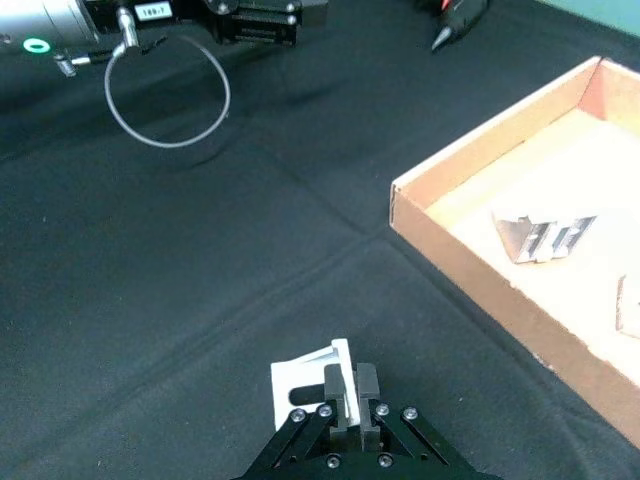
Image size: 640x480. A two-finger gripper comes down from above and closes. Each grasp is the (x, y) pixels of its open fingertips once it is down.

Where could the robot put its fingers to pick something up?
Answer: [[488, 217], [580, 267]]

